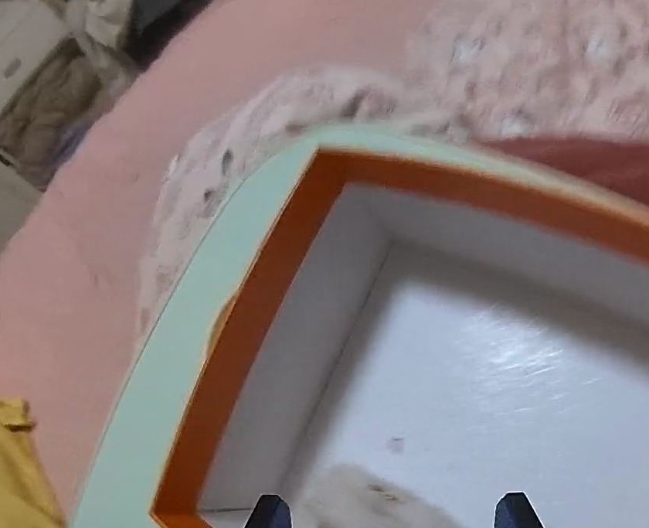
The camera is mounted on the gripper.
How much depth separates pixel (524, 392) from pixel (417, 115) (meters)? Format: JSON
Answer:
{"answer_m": 0.21}
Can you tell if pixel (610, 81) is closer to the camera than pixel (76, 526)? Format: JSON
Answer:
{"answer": false}
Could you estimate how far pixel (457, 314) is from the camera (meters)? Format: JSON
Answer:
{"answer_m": 0.17}
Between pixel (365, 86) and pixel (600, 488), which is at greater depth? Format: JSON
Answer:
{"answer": "pixel (365, 86)"}
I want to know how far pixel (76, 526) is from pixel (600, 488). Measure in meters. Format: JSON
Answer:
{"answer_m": 0.27}
